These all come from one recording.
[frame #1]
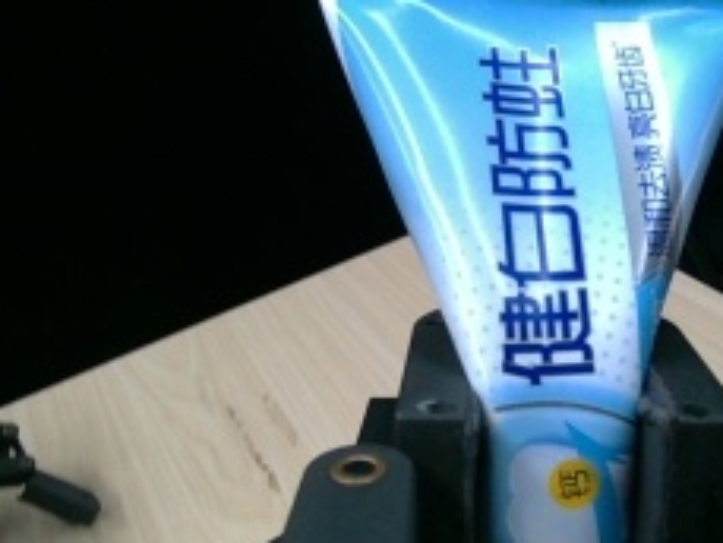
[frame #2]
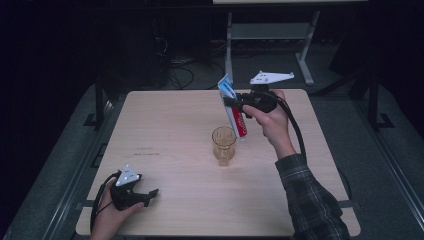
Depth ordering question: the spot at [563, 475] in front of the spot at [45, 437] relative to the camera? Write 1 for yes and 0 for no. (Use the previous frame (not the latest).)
1

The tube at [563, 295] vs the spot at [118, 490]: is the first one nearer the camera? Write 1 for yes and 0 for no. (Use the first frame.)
1

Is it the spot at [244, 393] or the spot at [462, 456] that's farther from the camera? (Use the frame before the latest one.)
spot at [244, 393]

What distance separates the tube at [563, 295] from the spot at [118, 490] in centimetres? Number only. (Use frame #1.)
41.9

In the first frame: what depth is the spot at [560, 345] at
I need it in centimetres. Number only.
8.0

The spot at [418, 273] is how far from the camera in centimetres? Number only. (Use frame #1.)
57.4

